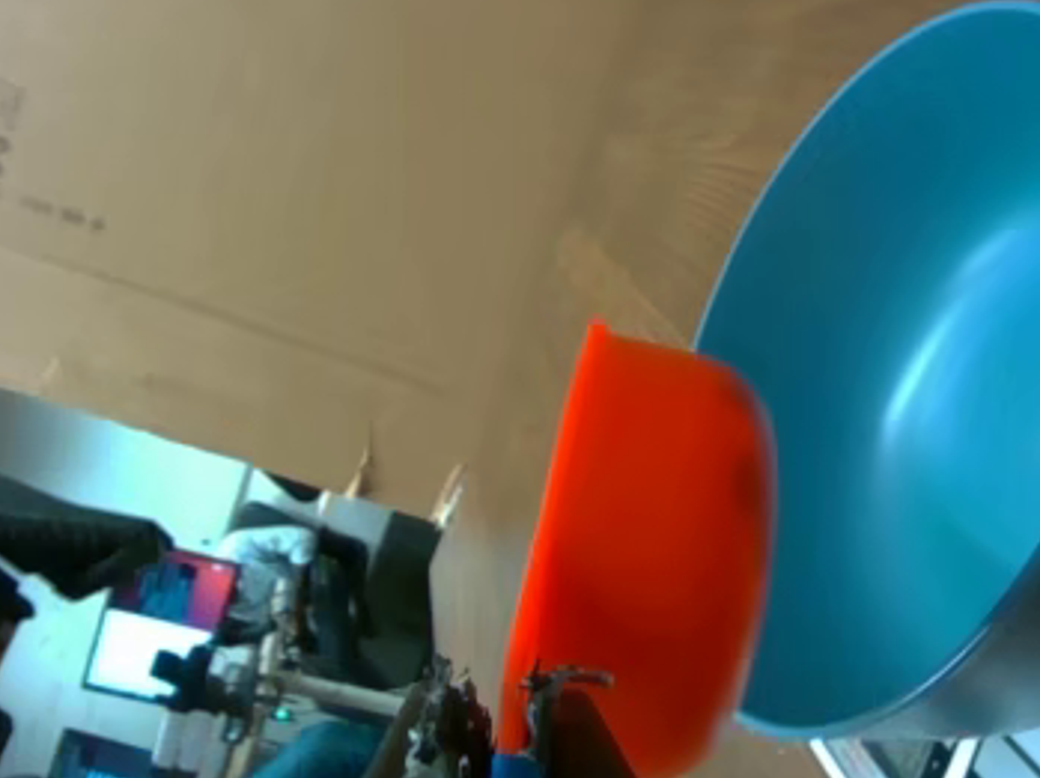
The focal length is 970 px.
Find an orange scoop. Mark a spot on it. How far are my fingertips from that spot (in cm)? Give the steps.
Where the fingertips would meet: at (528, 736), depth ≈ 9.5 cm
Orange scoop: at (642, 594), depth ≈ 12.2 cm
Forward = object depth - fingertip depth = 12.2 - 9.5 = 2.7 cm
Right of the fingertips ≈ 1.4 cm
Down from the fingertips ≈ -0.8 cm
Straight-line distance = √(forward² + right² + down²) = √(2.7² + 1.4² + (-0.8)²) = 3.1 cm
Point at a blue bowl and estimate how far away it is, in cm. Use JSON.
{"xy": [1005, 281], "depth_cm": 26.6}
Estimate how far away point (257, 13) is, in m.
0.93
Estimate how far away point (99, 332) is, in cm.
103.4
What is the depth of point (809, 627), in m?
0.26
